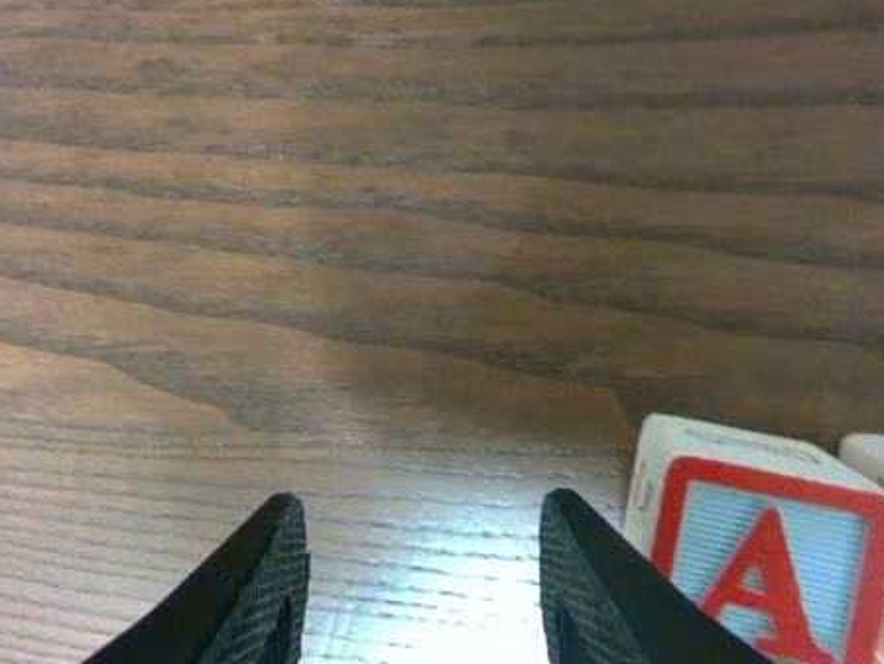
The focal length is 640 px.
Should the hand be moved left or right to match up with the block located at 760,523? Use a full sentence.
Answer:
From the hand's current position, the block located at 760,523 is to the right.
